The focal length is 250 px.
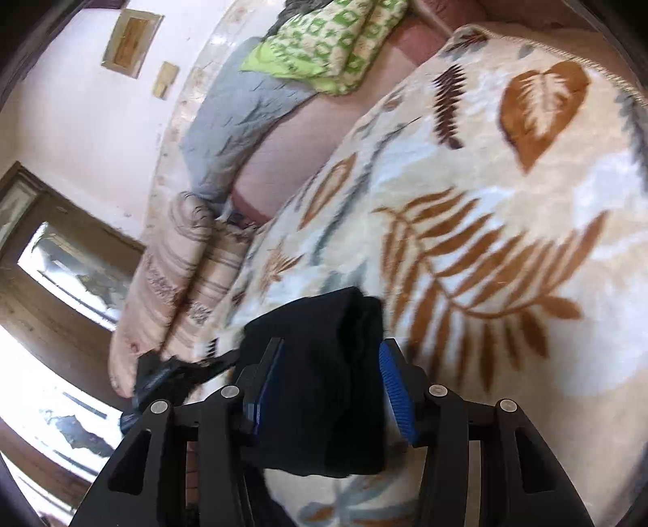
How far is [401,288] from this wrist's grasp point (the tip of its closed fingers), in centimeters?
6.5

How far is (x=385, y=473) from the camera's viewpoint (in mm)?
114

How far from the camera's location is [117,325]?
68.7 cm

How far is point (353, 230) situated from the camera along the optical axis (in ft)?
0.913

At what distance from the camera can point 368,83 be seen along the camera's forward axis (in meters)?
0.419

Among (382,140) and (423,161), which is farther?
(382,140)

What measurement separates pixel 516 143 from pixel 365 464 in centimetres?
24.7

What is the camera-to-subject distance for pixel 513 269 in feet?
0.359

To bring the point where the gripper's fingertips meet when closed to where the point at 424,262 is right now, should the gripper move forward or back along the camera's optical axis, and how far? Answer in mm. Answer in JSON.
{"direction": "forward", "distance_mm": 29}

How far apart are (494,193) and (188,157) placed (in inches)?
38.03

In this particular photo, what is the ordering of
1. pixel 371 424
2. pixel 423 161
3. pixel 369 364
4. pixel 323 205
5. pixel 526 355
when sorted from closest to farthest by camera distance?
pixel 526 355, pixel 371 424, pixel 369 364, pixel 423 161, pixel 323 205

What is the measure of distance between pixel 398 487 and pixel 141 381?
27.7 centimetres

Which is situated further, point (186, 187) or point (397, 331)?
point (186, 187)

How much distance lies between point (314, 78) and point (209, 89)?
0.473 m

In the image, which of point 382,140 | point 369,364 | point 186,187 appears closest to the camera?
point 369,364

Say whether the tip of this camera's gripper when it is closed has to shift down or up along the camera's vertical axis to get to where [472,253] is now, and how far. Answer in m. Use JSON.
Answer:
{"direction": "up", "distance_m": 0.052}

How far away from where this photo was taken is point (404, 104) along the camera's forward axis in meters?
0.316

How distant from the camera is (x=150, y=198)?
42.61 inches

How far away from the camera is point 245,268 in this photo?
634 mm

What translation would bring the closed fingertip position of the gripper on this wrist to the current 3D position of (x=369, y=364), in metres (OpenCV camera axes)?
(0.024, 0.018, 0.024)

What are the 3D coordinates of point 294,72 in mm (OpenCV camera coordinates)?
(-76, -442, 396)

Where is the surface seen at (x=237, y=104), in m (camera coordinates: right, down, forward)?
(-0.247, -0.466, 0.513)

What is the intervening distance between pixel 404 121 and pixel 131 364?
0.971m

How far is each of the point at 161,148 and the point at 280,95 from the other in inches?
30.46

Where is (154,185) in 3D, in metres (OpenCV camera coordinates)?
(-0.931, -0.496, 1.012)

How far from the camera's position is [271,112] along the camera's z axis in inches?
20.30

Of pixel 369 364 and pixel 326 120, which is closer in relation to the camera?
pixel 369 364
